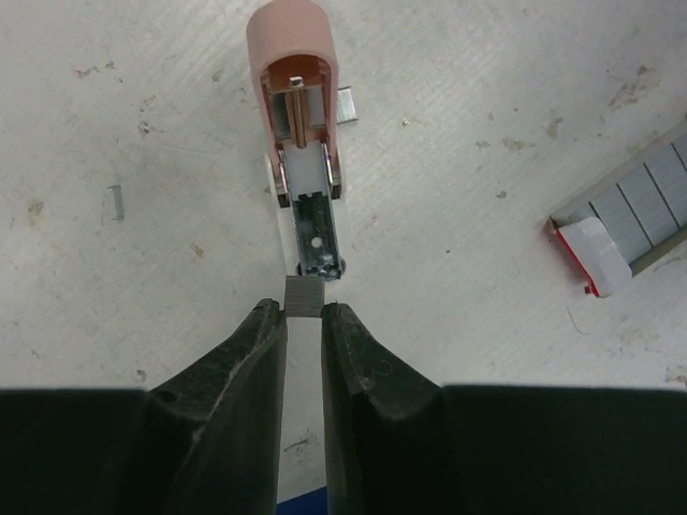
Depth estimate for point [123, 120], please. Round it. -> 17 centimetres
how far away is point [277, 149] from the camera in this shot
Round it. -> 16 centimetres
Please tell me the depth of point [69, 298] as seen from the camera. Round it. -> 19 centimetres
